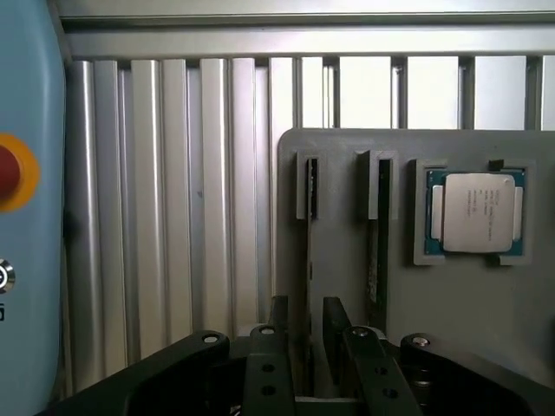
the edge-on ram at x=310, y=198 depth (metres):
0.165
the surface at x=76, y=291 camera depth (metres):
0.201
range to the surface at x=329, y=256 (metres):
0.195
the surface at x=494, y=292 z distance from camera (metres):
0.195
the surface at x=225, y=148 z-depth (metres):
0.198
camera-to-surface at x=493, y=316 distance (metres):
0.196
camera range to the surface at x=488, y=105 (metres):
0.196
